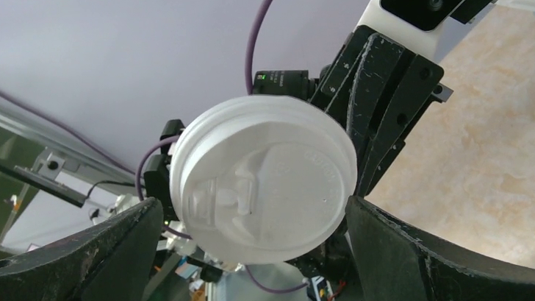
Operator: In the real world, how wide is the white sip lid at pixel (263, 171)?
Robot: About 8 centimeters.
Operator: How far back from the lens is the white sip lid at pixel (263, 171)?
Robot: I'd estimate 13 centimeters.
